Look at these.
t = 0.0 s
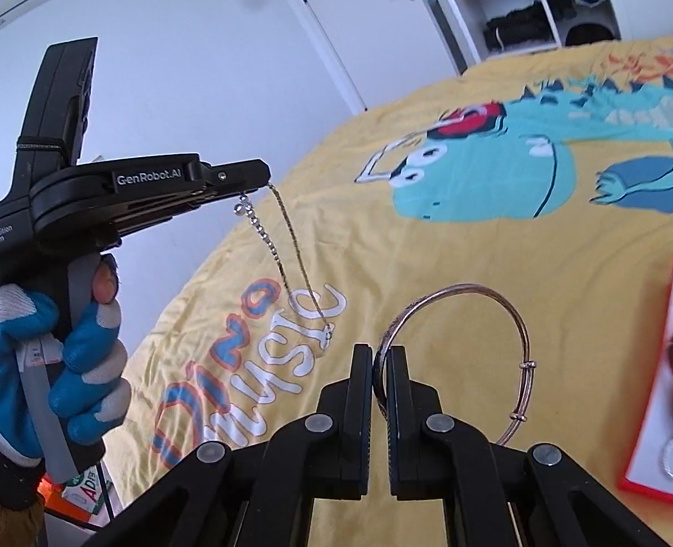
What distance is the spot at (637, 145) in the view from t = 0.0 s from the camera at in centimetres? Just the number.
33.8
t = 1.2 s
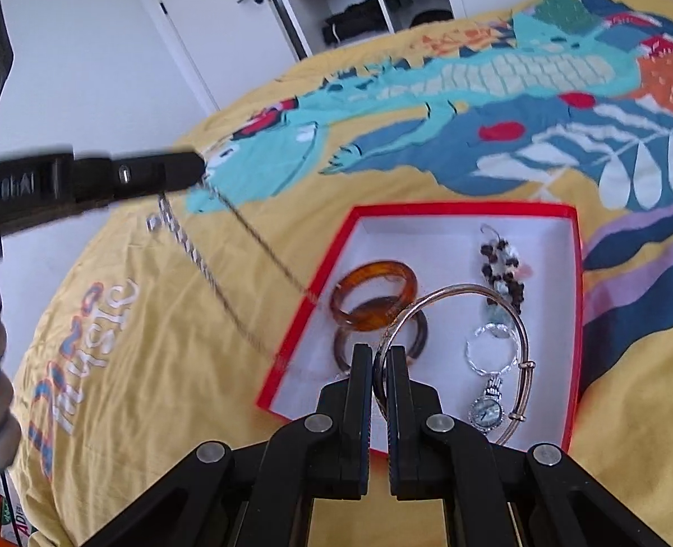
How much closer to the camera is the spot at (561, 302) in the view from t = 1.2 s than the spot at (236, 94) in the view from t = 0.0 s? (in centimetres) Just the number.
148.3
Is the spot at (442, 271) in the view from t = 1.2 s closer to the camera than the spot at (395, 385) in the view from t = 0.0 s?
no
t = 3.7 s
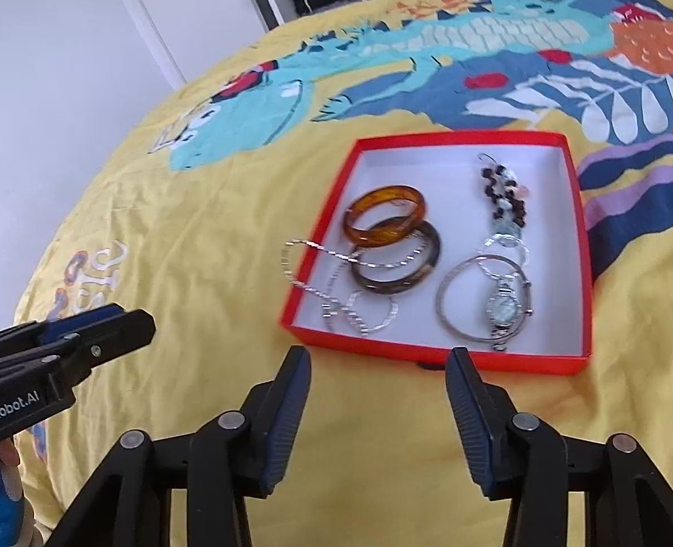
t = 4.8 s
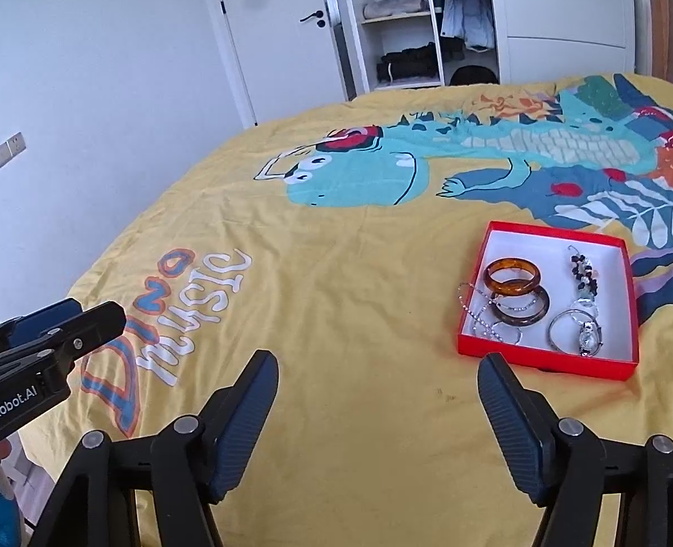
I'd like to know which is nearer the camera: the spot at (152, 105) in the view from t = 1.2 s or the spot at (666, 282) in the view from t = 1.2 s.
spot at (666, 282) in the view from t = 1.2 s
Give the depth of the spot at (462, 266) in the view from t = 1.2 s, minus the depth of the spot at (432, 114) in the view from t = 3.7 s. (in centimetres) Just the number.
-9.1
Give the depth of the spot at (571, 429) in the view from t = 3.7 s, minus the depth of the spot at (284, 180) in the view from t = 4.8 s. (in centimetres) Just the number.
-65.4
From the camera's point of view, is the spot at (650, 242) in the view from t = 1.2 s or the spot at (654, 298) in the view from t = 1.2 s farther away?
spot at (650, 242) in the view from t = 1.2 s
